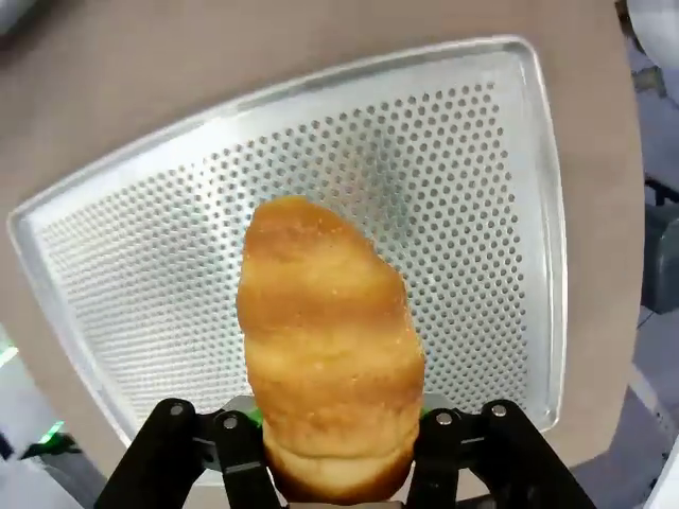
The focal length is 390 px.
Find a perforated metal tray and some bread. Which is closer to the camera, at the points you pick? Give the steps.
Perforated metal tray: at (425, 143), depth ≈ 21.5 cm
Bread: at (335, 361), depth ≈ 8.6 cm
Compare the depths: 8.6 < 21.5
Closer: bread
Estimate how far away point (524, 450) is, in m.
0.085
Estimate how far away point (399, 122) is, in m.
0.211
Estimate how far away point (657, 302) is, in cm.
74.8
